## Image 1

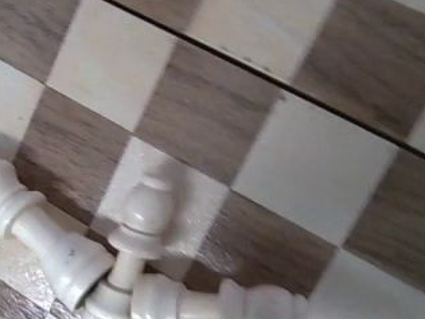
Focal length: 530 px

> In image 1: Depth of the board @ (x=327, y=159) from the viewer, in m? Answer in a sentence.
The board @ (x=327, y=159) sits about 0.132m away.
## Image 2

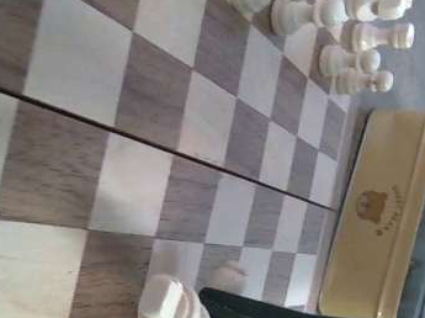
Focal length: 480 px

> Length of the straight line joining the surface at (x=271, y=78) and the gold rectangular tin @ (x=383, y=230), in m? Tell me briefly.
approx 0.208m
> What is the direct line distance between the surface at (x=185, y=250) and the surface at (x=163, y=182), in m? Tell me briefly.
About 0.030m.
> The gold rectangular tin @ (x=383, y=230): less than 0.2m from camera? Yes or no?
no
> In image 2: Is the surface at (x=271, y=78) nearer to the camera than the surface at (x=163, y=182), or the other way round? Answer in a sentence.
The surface at (x=163, y=182) is the nearer one.
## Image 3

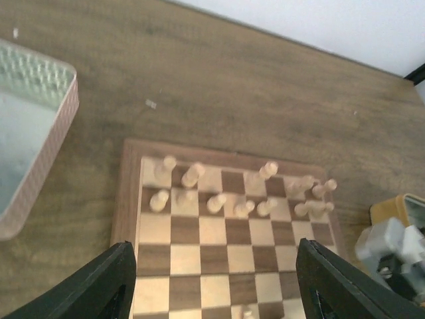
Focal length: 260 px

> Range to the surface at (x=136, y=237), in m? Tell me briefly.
Looks like 0.247m.
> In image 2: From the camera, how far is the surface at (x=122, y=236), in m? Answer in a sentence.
The depth is 0.146m.
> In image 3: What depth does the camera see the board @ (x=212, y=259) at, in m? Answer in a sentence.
I'd say 0.266m.
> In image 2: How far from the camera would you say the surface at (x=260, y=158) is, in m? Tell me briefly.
Depth: 0.213m.
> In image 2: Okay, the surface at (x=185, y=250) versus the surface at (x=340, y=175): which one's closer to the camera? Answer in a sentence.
The nearer one is the surface at (x=185, y=250).
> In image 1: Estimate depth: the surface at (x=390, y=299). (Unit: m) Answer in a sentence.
The camera is 0.129m from the surface at (x=390, y=299).
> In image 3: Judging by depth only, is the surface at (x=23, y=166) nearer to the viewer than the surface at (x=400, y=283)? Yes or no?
no
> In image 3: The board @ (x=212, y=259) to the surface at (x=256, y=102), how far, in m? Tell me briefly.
Best guess: 0.272m.
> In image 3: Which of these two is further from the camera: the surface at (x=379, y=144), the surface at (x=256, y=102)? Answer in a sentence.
The surface at (x=379, y=144) is farther.
